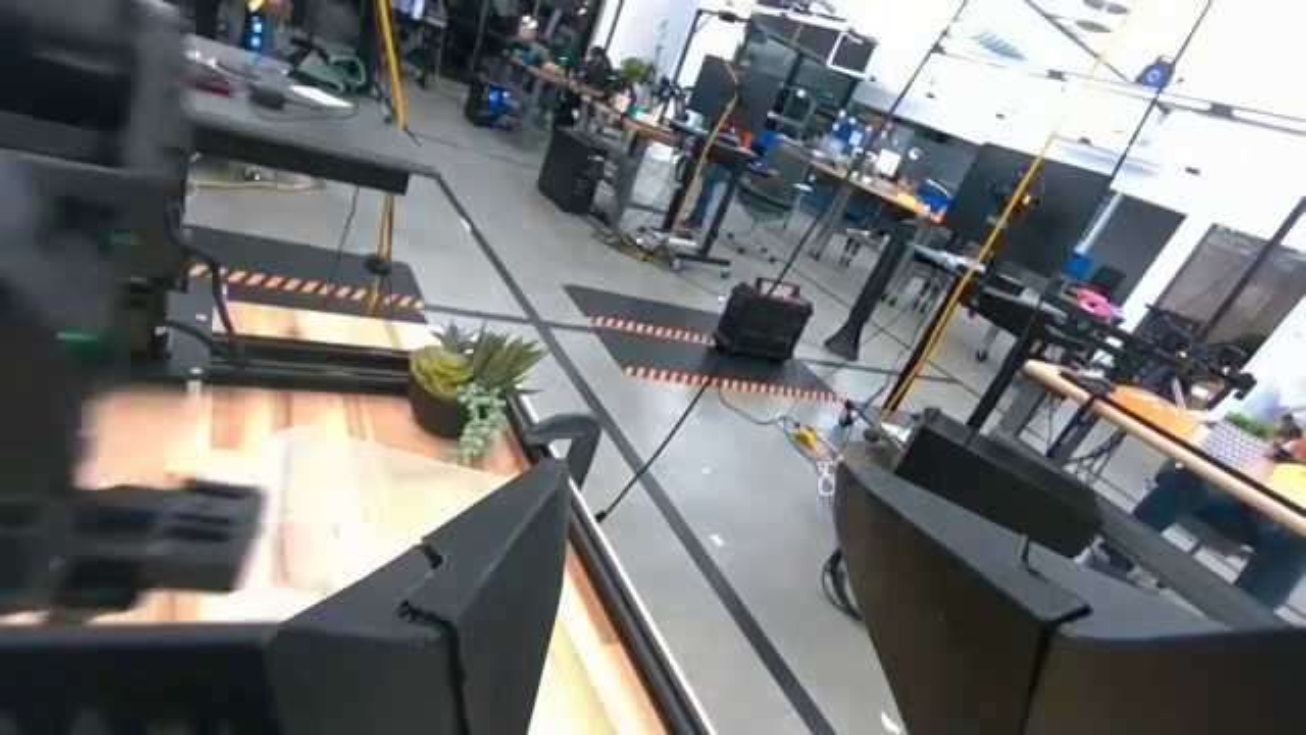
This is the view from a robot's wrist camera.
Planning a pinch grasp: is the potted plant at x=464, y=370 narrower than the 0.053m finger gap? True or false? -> False.
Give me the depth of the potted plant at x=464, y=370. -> 0.693m.
